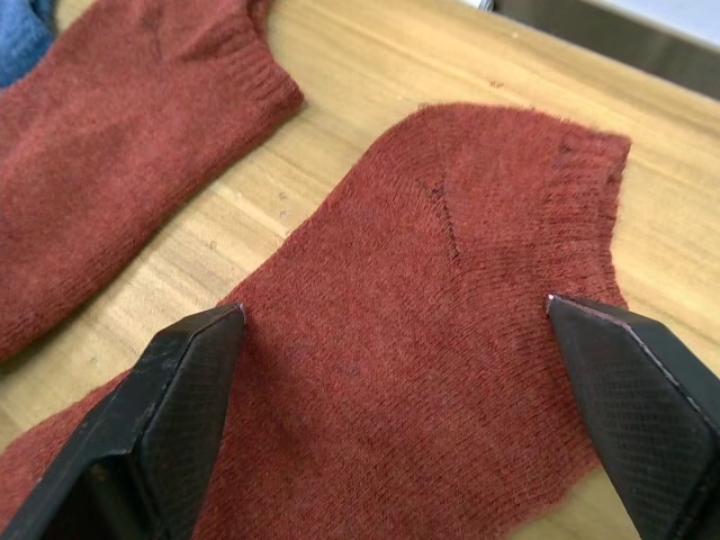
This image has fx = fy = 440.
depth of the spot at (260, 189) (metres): 0.12
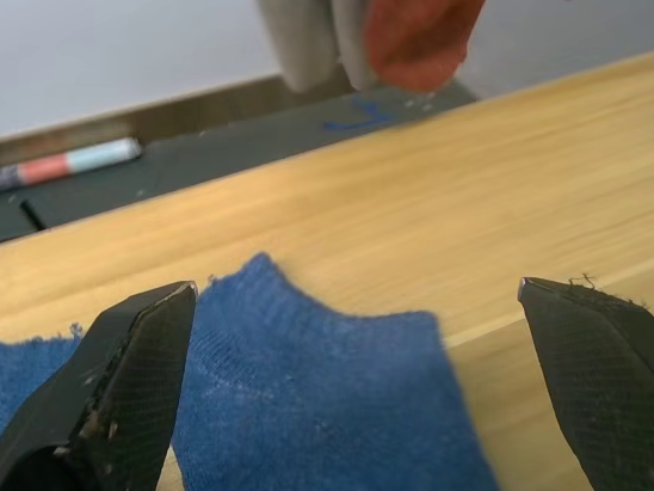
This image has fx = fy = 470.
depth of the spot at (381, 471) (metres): 0.13
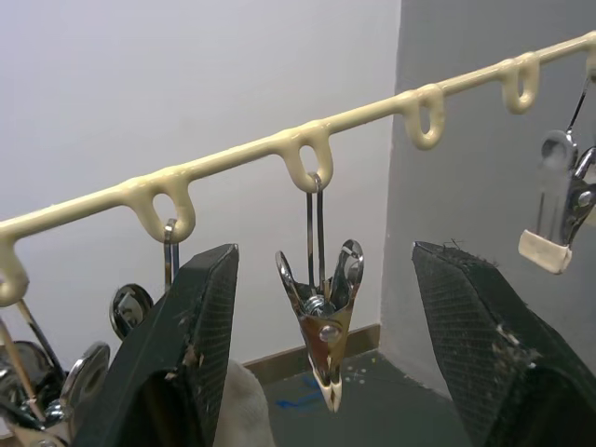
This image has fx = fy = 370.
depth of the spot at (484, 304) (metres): 0.07
